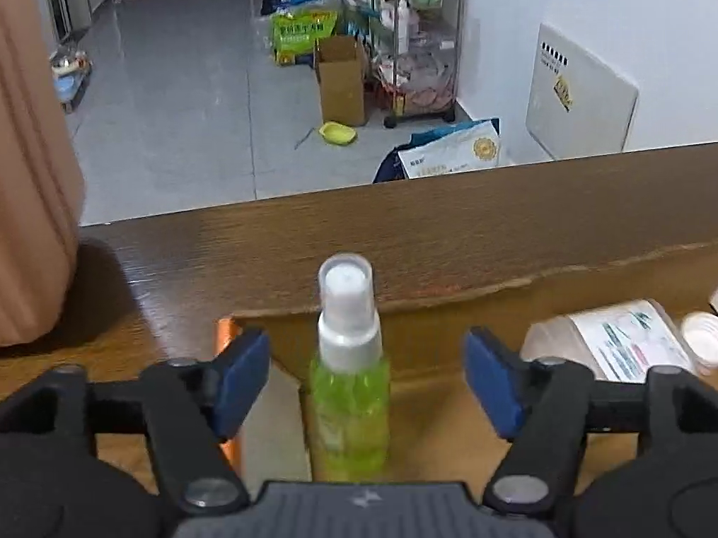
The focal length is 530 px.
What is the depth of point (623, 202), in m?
0.411
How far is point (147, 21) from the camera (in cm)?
329.6
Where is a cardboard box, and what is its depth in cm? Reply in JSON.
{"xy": [513, 295], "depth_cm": 25.3}
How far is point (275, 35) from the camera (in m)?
2.419
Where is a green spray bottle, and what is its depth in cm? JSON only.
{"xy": [350, 401], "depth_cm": 19.2}
